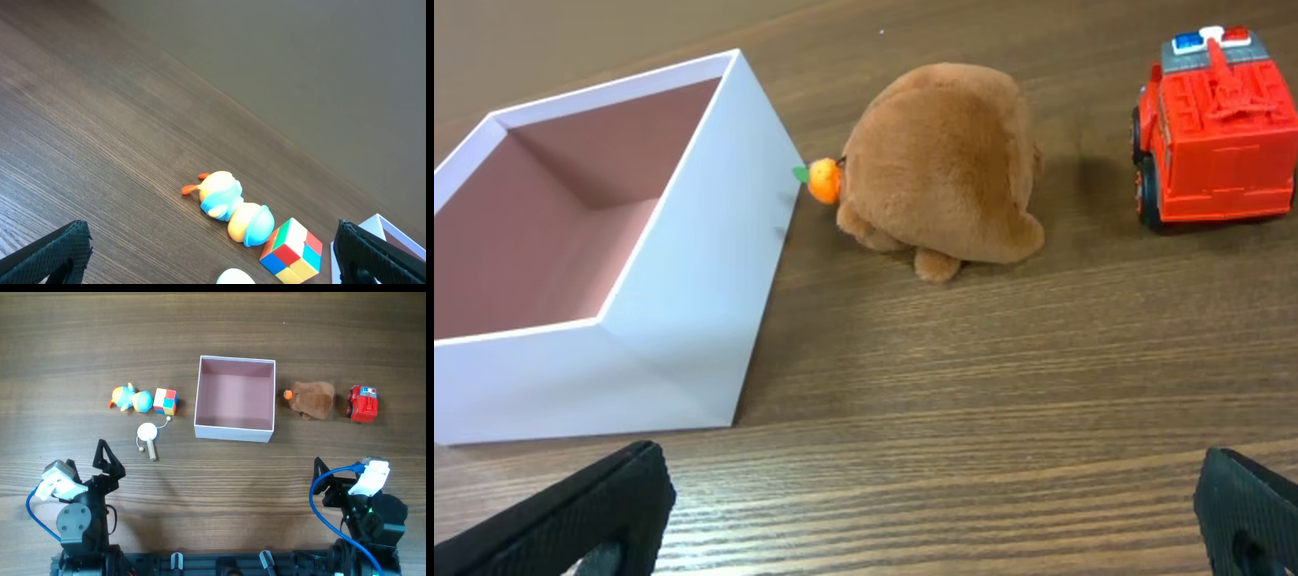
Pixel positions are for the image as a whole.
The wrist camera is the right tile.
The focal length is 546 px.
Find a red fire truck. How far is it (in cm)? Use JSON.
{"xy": [1220, 129], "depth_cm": 20.5}
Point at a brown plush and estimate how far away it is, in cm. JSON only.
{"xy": [946, 170], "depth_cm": 23.6}
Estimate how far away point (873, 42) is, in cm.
47.0
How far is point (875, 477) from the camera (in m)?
0.225
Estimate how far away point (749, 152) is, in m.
0.305
